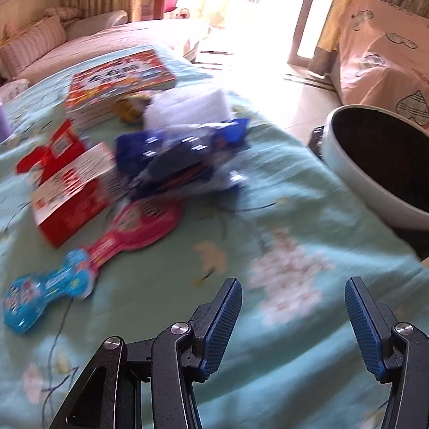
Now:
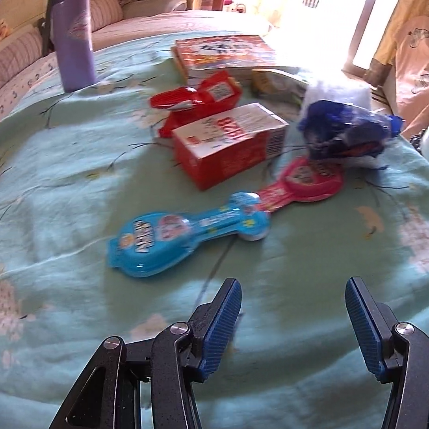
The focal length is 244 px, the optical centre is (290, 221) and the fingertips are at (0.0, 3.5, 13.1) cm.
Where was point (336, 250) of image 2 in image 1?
[159, 303]
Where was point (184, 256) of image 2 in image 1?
[38, 316]
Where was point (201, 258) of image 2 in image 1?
[51, 316]
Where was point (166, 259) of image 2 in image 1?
[29, 319]
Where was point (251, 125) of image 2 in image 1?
[89, 172]
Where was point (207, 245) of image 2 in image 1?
[53, 305]
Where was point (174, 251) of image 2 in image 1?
[31, 313]
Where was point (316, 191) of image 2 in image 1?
[142, 236]
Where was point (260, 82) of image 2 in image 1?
[123, 110]
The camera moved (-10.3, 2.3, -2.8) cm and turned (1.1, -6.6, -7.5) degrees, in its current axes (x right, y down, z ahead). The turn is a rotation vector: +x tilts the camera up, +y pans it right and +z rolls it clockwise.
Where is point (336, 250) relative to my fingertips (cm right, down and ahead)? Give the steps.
In image 1: (159, 303)
Lens distortion: too large to triangulate
Depth ≈ 16.4 cm
Right of the camera = (x - centre x) · depth / focal length = (336 - 290) · 16.4 / 244 = 3.1 cm
Down from the camera = (y - centre y) · depth / focal length = (250 - 221) · 16.4 / 244 = 1.9 cm
From the fingertips = (right, down, depth) - fingertips = (3.1, 1.9, 16.4) - (0.0, 3.5, 13.1) = (3.1, -1.6, 3.3) cm
Would closing now pinch that exact spot? no
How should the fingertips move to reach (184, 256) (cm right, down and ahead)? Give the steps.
In image 1: (38, 316)
Lens distortion: too large to triangulate
Depth ≈ 13.0 cm
Right of the camera ≈ -6.1 cm
Down from the camera ≈ 2.0 cm
From the fingertips = (right, down, depth) - fingertips = (-6.1, 2.0, 13.0) - (0.0, 3.5, 13.1) = (-6.1, -1.5, -0.1) cm
Would closing now pinch that exact spot? no
